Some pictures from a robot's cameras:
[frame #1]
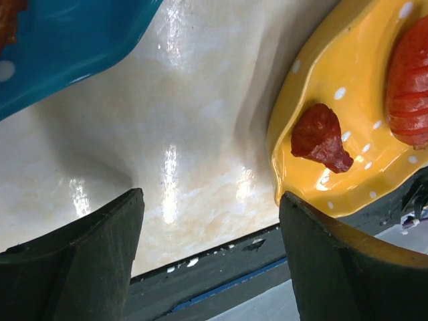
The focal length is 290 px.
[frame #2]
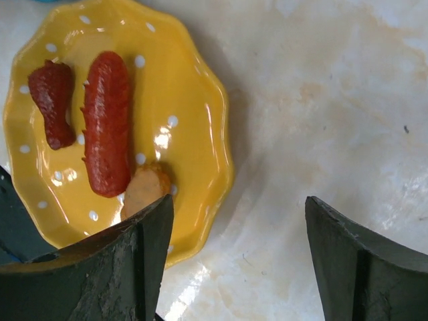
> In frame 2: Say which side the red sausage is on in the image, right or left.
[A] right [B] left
[B] left
